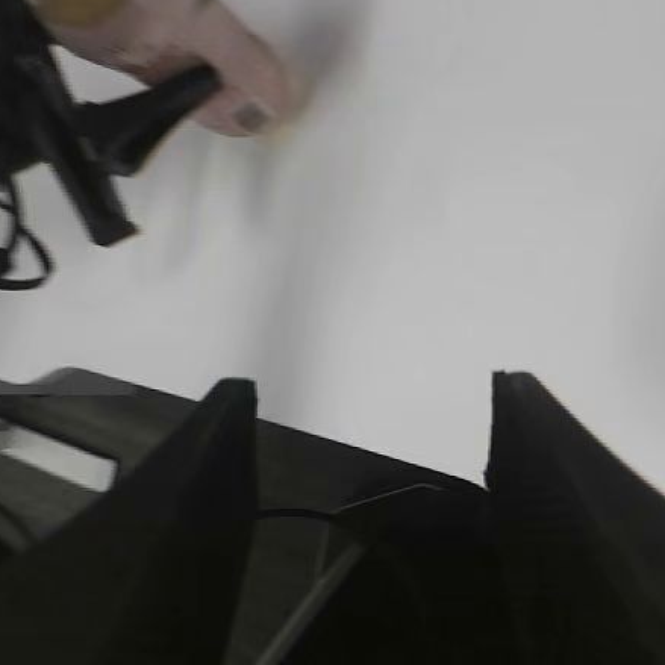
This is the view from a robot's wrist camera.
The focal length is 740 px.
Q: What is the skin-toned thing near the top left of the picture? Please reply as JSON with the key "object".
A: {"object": "a person's hand"}
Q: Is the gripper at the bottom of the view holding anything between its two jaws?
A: No, there is nothing held between its two jaws.
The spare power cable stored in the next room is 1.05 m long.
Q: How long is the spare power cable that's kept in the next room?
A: The spare power cable is 1.05 m long.
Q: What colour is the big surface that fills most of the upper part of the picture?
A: white or light grey
Q: From what the wrist cam shows, up or down to be dead-on the spot seen at (158, 21)? Return JSON.
A: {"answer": "up"}
Q: How far sideways must you move the gripper to be aligned with the spot seen at (158, 21), in cm? No need to be exact. Return JSON. Count right as positive.
A: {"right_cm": -10}
Q: By how much should the gripper move forward to bring its tips level with the spot seen at (158, 21), in cm? No need to be exact. Return JSON.
A: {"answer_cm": 27}
